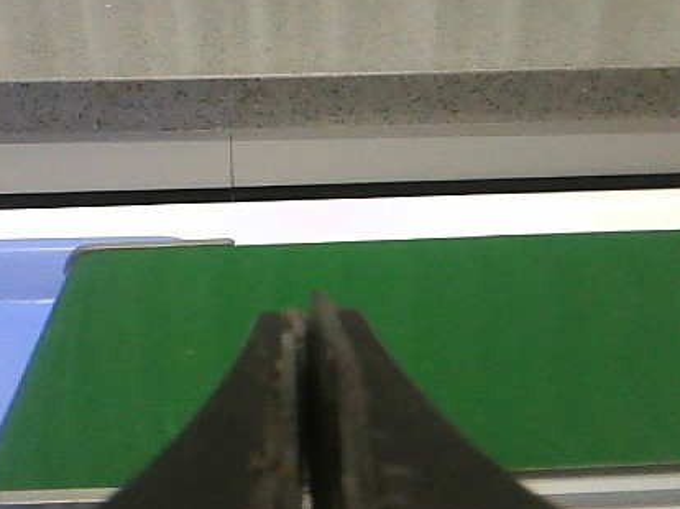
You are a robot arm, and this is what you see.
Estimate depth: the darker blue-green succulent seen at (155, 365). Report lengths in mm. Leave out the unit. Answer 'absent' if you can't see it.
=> absent
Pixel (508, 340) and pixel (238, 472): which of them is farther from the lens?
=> pixel (508, 340)
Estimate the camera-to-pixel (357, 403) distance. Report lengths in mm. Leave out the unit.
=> 86
